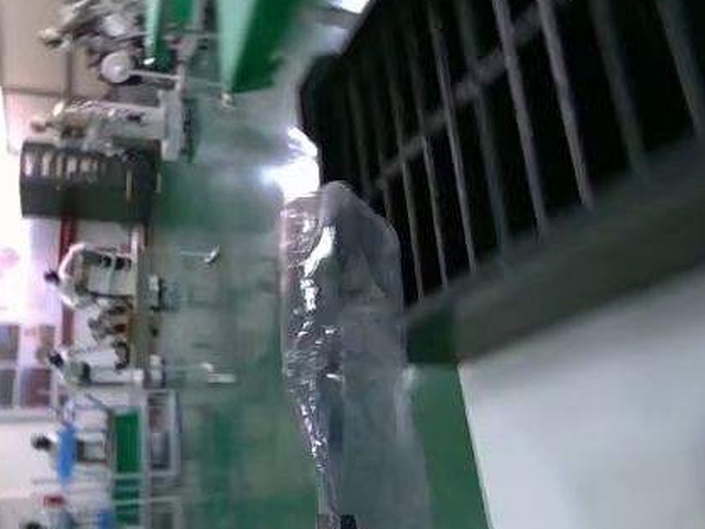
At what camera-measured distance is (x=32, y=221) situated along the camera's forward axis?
8.48 metres

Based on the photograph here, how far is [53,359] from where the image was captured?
7.03 meters

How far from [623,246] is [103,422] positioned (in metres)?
7.27

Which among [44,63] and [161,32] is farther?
[44,63]

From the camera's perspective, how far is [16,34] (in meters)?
7.37

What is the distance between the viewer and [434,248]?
1.837 feet

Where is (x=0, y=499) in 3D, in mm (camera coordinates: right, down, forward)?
(-3941, 2638, 7034)

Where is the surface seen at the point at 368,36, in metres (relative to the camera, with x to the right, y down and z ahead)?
(0.014, -0.214, 0.633)

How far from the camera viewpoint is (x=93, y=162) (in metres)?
8.10

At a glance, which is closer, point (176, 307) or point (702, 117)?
point (702, 117)

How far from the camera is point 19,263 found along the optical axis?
8.21 metres

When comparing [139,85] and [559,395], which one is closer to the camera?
[559,395]

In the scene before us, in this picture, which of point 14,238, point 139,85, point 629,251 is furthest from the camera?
point 14,238

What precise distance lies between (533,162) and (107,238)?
902.8 centimetres

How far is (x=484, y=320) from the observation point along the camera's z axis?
0.55 meters

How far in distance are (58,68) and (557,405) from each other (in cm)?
858.1

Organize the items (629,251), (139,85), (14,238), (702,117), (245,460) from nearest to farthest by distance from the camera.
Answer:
(702,117) → (629,251) → (245,460) → (139,85) → (14,238)

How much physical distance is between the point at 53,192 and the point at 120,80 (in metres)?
2.20

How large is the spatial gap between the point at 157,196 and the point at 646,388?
347.12 inches

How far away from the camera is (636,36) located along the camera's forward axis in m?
0.39

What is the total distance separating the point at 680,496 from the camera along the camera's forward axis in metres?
0.46

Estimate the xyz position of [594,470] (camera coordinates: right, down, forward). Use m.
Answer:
(0.192, 0.164, 0.528)

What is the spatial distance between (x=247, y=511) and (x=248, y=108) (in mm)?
2920
